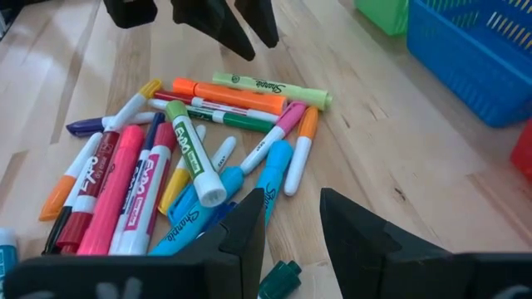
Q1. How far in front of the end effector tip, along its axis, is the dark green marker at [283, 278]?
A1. Approx. 2.5 cm.

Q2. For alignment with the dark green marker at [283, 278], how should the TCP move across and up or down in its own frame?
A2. Left by 0.1 cm / down by 6.9 cm.

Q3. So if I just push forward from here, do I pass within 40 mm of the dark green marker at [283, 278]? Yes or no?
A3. No

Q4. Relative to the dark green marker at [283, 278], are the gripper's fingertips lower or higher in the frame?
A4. Higher.

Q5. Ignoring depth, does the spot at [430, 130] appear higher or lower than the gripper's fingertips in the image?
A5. Higher.

